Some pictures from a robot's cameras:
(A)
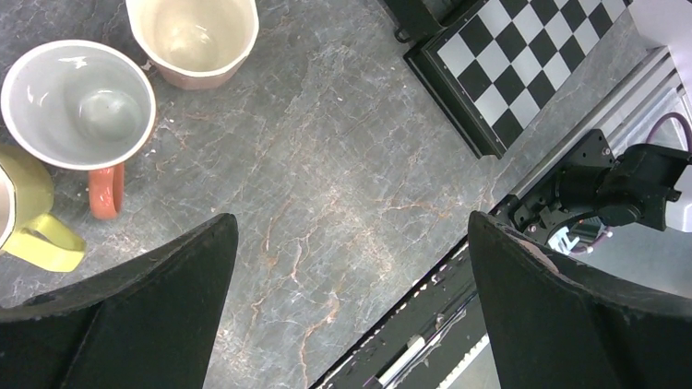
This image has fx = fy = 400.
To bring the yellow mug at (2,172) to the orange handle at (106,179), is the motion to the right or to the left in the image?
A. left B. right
B
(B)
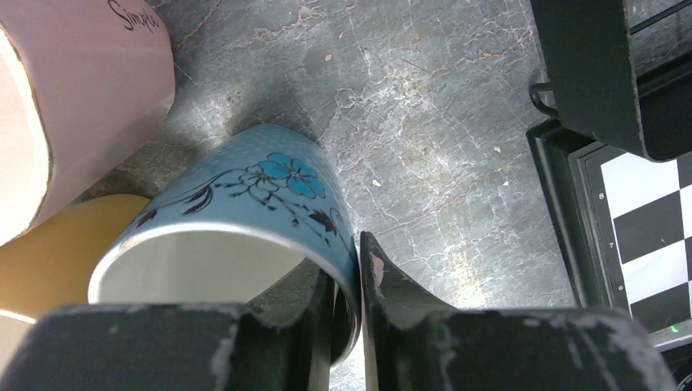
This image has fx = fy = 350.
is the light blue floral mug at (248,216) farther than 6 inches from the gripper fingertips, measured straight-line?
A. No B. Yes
A
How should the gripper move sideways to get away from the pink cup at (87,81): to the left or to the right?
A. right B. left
A
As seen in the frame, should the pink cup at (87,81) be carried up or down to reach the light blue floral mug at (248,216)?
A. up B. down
B
